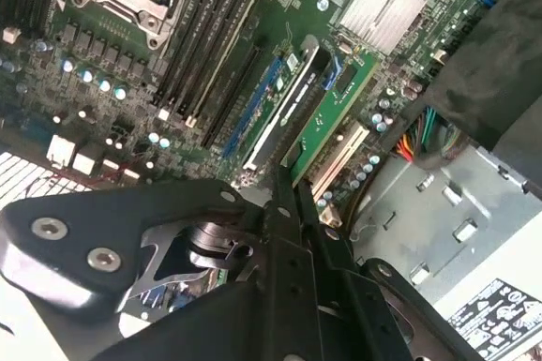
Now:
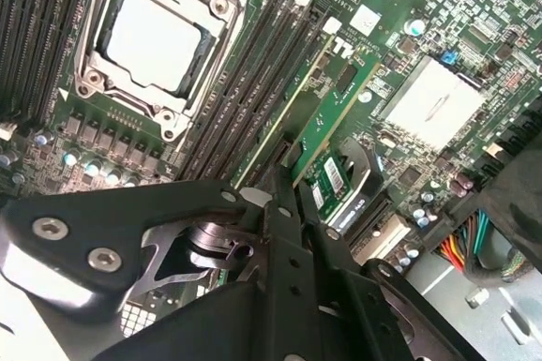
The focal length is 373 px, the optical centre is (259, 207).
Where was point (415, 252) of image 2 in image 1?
[376, 158]
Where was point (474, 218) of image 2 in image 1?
[423, 116]
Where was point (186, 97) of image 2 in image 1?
[167, 4]
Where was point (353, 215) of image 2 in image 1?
[307, 89]
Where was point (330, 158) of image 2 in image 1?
[291, 54]
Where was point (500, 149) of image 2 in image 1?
[443, 53]
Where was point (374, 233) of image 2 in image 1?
[338, 138]
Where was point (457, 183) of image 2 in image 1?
[409, 89]
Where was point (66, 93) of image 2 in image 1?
[63, 3]
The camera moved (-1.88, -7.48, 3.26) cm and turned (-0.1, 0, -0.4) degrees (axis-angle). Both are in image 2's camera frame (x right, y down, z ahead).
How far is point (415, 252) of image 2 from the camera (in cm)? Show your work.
Same point in image 1: (376, 158)
Lens distortion: small
With the camera's turn undone = (376, 158) rotated by (0.1, 0, 0.4) degrees = (376, 158)
Shift in y = 158 - 252 = -94 px
Pixels from centre = 158 - 207 = -49 px
Depth = (focal length × move down - pixels from centre × move ahead) / shift = (373 × (-7.48) - (-49) × 3.26) / (-94) = (-2790.04 - (-159.74)) / (-94) = -2630.3 / (-94) = 28.0 cm
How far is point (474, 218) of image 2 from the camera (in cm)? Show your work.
Same point in image 1: (423, 116)
Lens distortion: small
With the camera's turn undone = (423, 116) rotated by (0.1, 0, 0.4) degrees = (424, 116)
Shift in y = 116 - 218 = -102 px
Pixels from centre = 116 - 207 = -91 px
Depth = (focal length × move down - pixels from centre × move ahead) / shift = (373 × (-7.48) - (-91) × 3.26) / (-102) = (-2790.04 - (-296.66)) / (-102) = -2493.38 / (-102) = 24.4 cm
